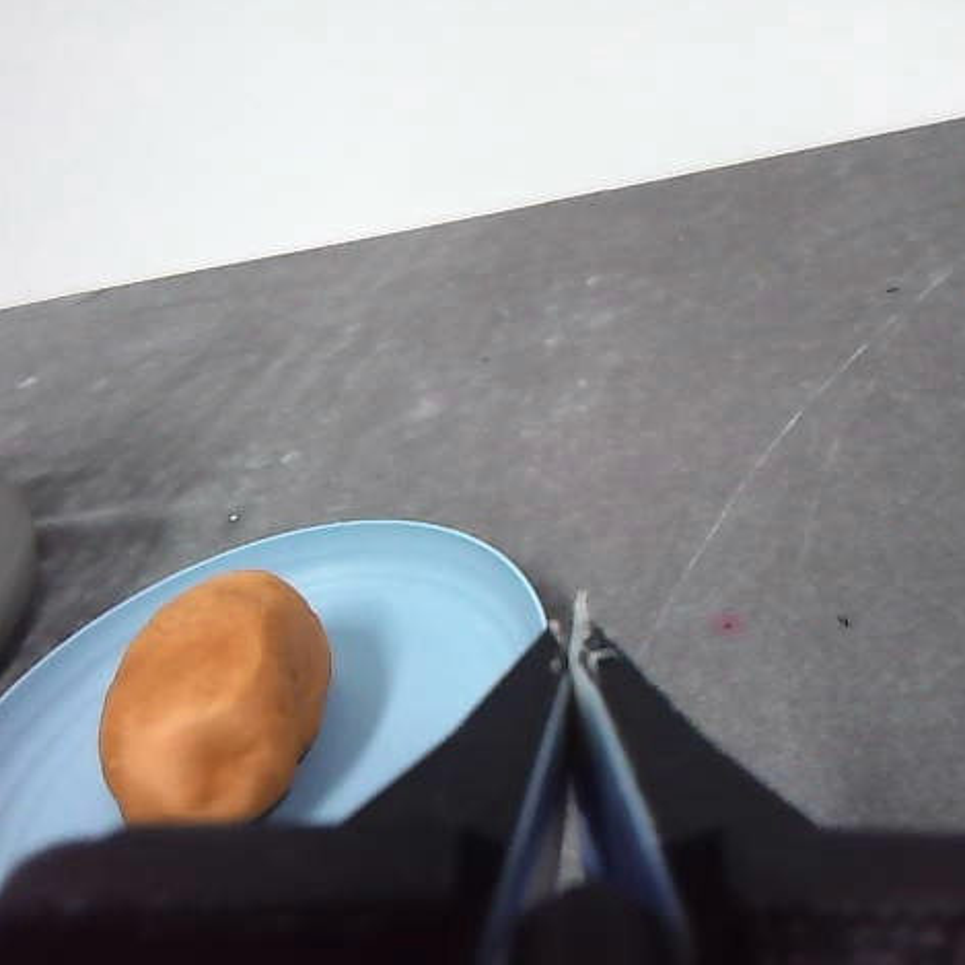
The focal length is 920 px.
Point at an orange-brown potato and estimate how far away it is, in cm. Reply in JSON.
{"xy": [212, 712], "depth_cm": 25.0}
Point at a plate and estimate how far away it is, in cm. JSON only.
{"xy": [426, 614], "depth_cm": 34.0}
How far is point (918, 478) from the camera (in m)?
0.35
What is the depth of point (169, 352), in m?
0.66
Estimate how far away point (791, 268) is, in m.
0.54
